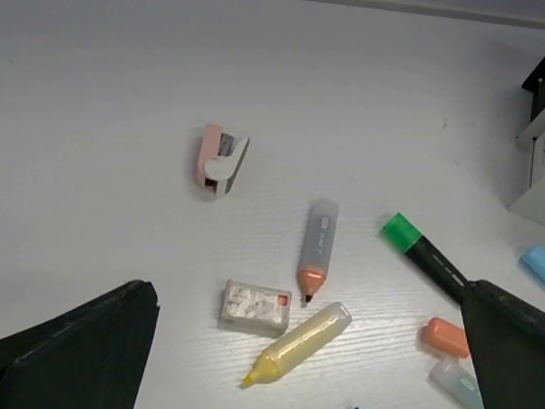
From where this photo was taken, how far away is pixel column 474, row 264?
a) 1047 mm b) 486 mm c) 2253 mm

b

From where this photo was taken, how far away is pixel column 236, row 282?
a) 194 mm b) 411 mm c) 92 mm d) 870 mm

b

From where this photo was taken, how far away is pixel column 105, row 52?
a) 528 mm b) 1118 mm

a

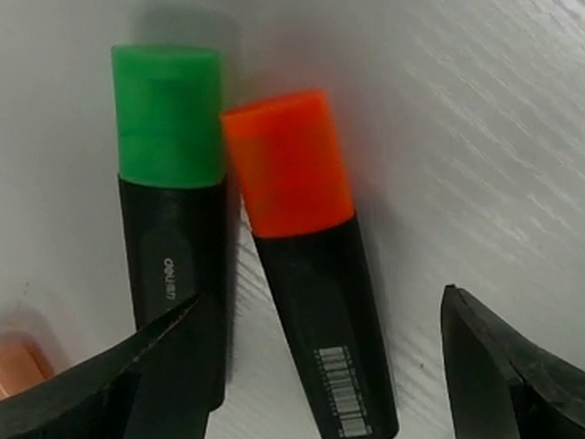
From where this photo was taken, how far away is pixel column 229, row 133?
a) 78 mm b) 223 mm c) 111 mm d) 158 mm

d

From where this photo was taken, how far away is pixel column 2, row 171?
a) 99 mm b) 28 mm c) 187 mm d) 53 mm

c

From where this photo was taken, how far away is pixel column 78, row 3?
a) 77 mm b) 164 mm

b

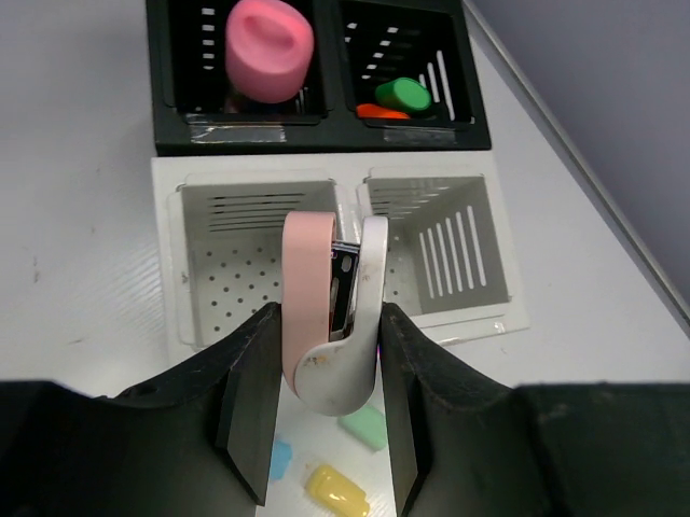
From where this photo was taken, how far away is pixel column 287, row 237?
a) 129 mm b) 218 mm

a

From where this photo was taken, how far away is pixel column 157, row 296?
a) 299 mm b) 600 mm

a

From where this photo was taken, how far away is pixel column 662, row 60?
a) 787 mm b) 381 mm c) 3356 mm d) 1625 mm

b

